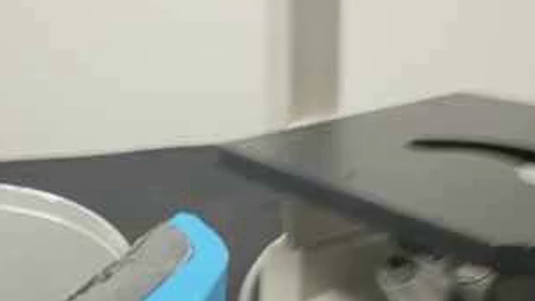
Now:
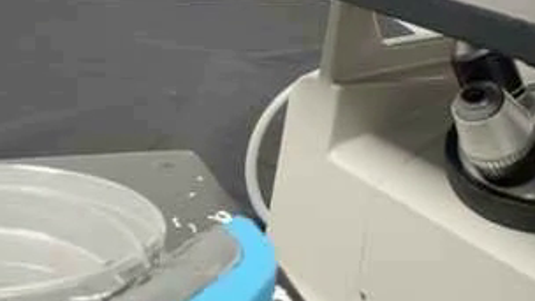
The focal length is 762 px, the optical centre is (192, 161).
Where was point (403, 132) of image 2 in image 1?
[362, 286]
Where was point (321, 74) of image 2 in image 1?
[287, 240]
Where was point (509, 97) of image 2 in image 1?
[423, 264]
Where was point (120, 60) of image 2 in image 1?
[132, 219]
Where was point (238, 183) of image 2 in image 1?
out of view
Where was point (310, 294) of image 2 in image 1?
out of view
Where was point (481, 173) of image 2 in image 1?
out of view
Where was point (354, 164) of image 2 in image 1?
out of view
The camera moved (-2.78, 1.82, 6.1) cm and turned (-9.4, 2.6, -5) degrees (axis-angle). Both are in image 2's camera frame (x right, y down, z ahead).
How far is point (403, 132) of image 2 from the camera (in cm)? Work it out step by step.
In image 1: (362, 286)
Lens distortion: small
With the camera's turn undone = (362, 286) rotated by (9.4, -2.6, 5) degrees = (318, 172)
Parallax in x = 318 - 403 = -85 px
Pixels from centre = 318 - 192 = 126 px
Depth = (focal length * move right - pixels from centre * move ahead) / parallax = (762 * (-2.78) - 126 * 6.1) / (-85) = (-2118.36 - 768.6) / (-85) = -2886.96 / (-85) = 34.0 cm
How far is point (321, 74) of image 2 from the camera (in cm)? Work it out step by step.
In image 1: (287, 240)
Lens distortion: small
With the camera's turn undone = (287, 240) rotated by (9.4, -2.6, 5) degrees = (250, 121)
Parallax in x = 250 - 321 = -71 px
Pixels from centre = 250 - 192 = 58 px
Depth = (focal length * move right - pixels from centre * move ahead) / parallax = (762 * (-2.78) - 58 * 6.1) / (-71) = (-2118.36 - 353.8) / (-71) = -2472.16 / (-71) = 34.8 cm
